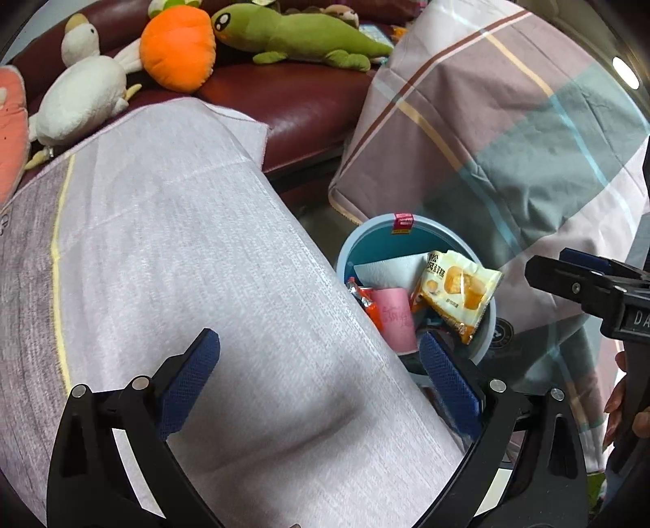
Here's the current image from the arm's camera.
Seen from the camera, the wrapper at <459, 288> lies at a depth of 28.9 cm.
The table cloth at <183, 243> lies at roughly 19.1 cm from the camera.
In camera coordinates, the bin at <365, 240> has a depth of 33.0 cm.
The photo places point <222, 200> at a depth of 21.6 cm.
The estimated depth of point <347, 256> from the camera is 28.2 cm.
